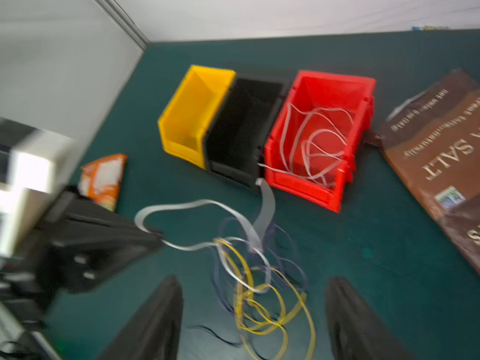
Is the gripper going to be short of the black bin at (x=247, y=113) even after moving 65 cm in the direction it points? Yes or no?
No

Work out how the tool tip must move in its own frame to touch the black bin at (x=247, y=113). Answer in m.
Left 0.010 m, down 0.080 m, forward 0.434 m

